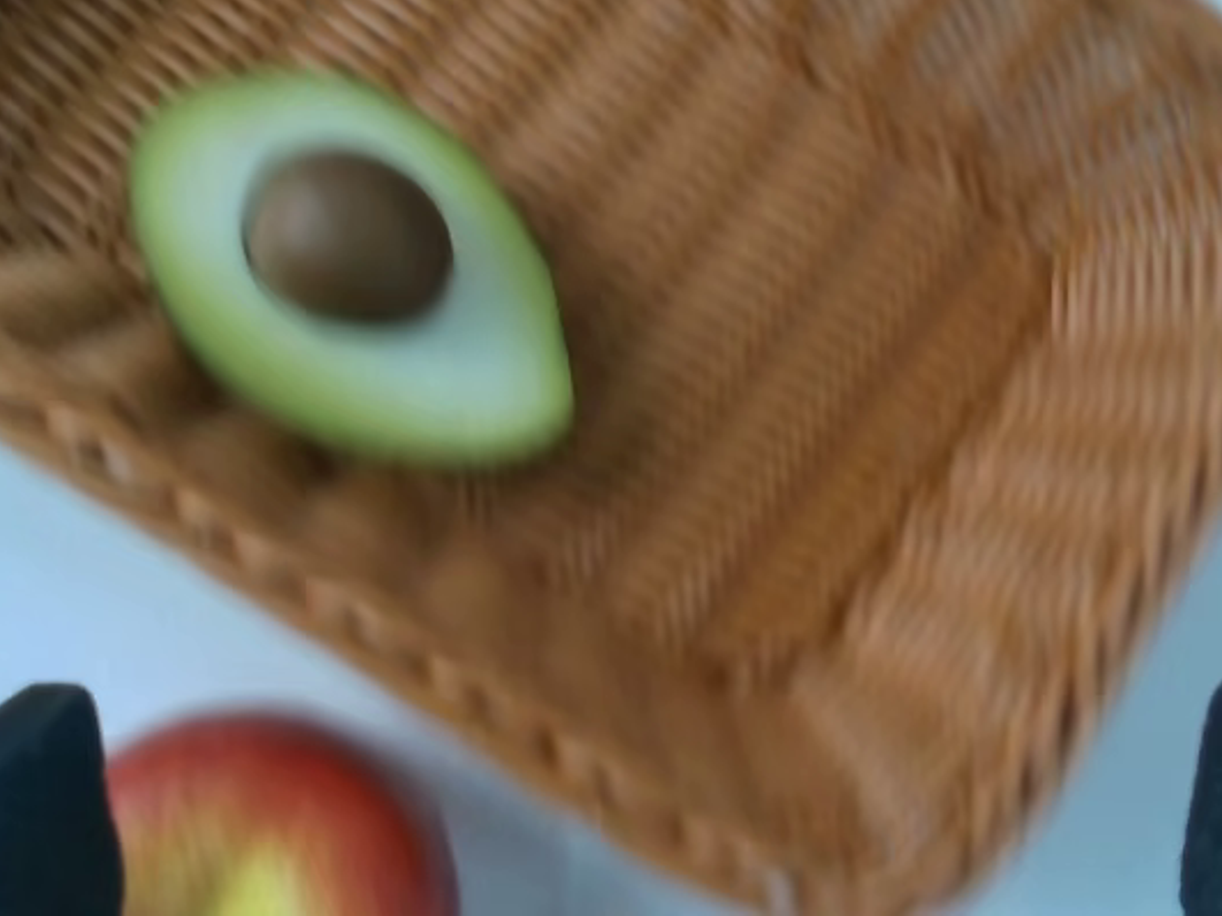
If the robot picked up the avocado, would it need to carry it left or right to reach the basket at <935, 226>?
(A) right (B) left

(A) right

Does the avocado span less than 30 mm in width?
(A) No (B) Yes

(A) No

